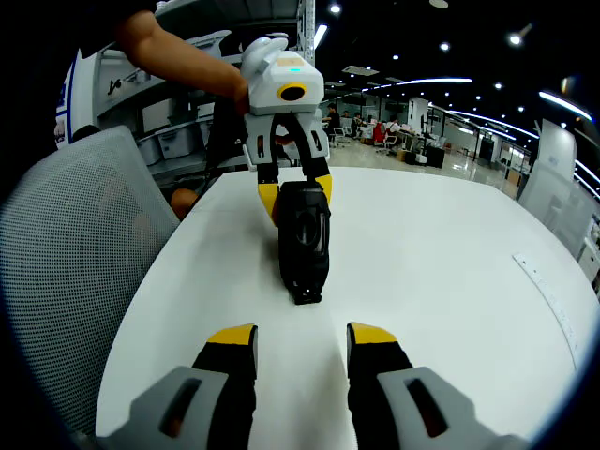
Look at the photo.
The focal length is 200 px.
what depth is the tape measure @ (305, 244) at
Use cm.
16.3 cm

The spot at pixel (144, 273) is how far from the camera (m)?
0.205 m

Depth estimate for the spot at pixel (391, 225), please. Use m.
0.285 m

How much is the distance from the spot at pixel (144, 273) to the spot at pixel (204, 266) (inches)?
4.2 in

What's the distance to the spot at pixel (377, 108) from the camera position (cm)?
490.7 cm

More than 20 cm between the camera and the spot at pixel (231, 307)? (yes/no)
No

